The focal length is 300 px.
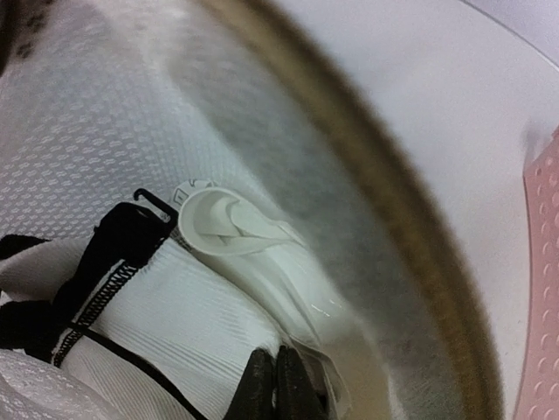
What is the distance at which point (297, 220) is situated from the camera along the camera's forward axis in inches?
7.11

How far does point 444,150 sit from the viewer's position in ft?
0.644

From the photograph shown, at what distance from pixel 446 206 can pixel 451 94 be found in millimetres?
114

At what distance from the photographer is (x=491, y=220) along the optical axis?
6.76 inches

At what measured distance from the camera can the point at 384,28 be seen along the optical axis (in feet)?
0.850

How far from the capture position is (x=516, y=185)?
17.9 cm

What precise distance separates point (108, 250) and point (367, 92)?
0.219 meters

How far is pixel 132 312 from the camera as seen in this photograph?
0.482ft

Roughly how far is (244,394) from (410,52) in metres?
0.298

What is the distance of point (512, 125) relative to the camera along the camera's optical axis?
201mm

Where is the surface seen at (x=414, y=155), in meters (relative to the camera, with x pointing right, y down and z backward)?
(0.101, -0.040, -0.196)

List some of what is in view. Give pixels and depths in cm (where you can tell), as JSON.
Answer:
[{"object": "black strap", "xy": [121, 241], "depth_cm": 15.7}, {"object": "bra", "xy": [175, 311]}]

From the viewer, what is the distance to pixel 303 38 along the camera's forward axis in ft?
0.845

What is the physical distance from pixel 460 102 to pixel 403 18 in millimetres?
133

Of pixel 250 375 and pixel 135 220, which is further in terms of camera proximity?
pixel 135 220

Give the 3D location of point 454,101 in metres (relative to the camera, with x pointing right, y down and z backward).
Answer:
(0.155, -0.093, -0.214)

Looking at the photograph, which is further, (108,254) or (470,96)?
(470,96)

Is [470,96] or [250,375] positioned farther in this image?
[470,96]
